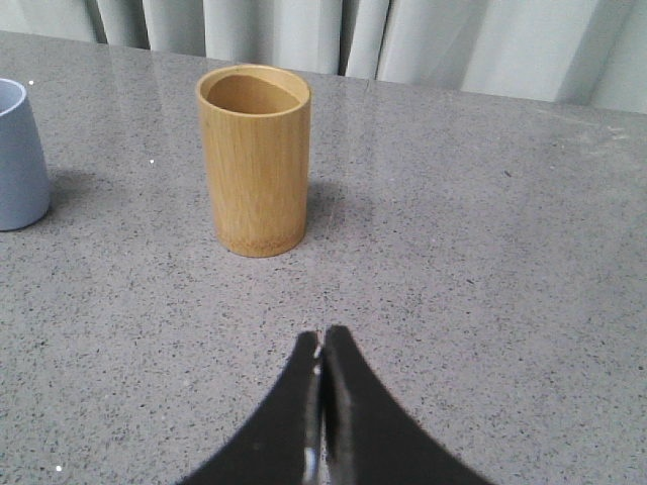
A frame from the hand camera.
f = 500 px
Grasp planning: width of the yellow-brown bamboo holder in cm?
Around 7.4 cm across.
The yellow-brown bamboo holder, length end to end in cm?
Roughly 14.8 cm.
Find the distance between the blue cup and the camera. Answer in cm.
The blue cup sits about 38.6 cm away.
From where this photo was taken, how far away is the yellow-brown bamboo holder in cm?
About 39.6 cm.
